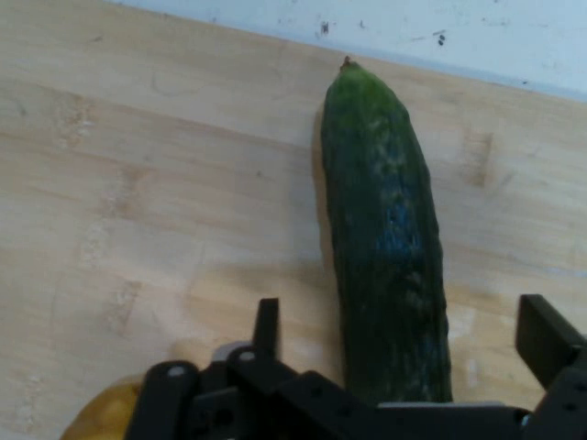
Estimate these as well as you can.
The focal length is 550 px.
From the camera's viewpoint, the farther of the spot at column 470, row 42 and the cucumber @ column 384, row 248 is the spot at column 470, row 42.
Seen from the camera, the yellow bump @ column 105, row 414 lies at a depth of 192 millimeters.
The vector from the spot at column 165, row 46 to the cucumber @ column 384, row 248 has a length of 145 millimeters.
Seen from the camera, the spot at column 555, row 115 lies at a depth of 243 millimeters.
The photo places the spot at column 60, row 244 at a depth of 247 millimeters.
The depth of the spot at column 86, row 47 is 262 millimeters.
Along the camera's viewing axis, the spot at column 546, row 331 is 150 millimeters out.
The estimated depth of the spot at column 58, row 154 from the camera is 254 millimeters.
